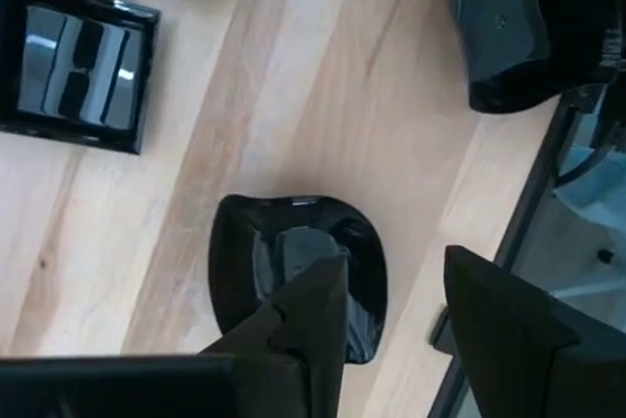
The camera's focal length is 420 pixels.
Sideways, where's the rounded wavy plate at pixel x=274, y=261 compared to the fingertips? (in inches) Left by 1.8 in
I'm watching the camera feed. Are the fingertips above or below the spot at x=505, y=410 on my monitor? Above
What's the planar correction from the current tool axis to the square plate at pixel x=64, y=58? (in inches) Left by 5.2 in; up by 1.8 in
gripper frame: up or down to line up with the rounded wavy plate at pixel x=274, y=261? Down
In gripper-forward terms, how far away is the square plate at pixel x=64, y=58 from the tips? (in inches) 3.5 in
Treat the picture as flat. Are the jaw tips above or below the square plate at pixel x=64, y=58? Below
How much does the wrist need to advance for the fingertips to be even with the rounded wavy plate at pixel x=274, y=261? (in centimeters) 7.3 cm
